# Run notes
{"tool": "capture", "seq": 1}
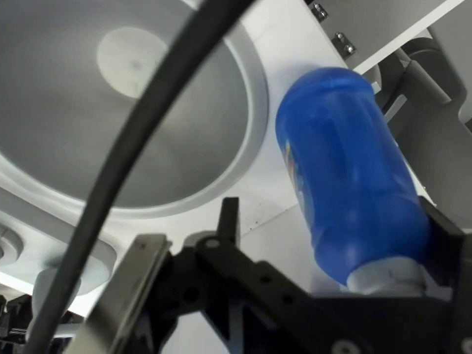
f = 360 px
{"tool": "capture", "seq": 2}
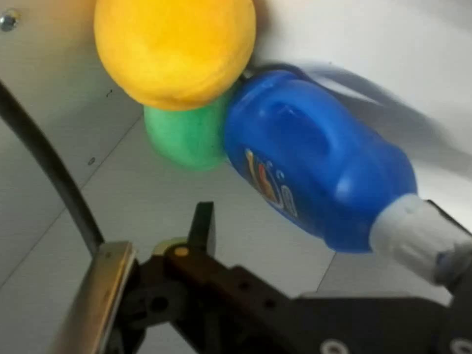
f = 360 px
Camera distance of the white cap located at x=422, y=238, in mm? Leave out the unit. 128
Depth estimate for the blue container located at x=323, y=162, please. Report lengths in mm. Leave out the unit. 147
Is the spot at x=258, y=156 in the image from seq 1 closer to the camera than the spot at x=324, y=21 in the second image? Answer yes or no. no
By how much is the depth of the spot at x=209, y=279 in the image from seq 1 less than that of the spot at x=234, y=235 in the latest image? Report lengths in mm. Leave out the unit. 217
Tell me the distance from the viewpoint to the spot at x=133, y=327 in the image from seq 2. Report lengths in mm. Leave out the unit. 110
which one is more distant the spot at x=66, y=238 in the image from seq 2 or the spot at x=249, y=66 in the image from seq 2 spot at x=66, y=238 in the image from seq 2
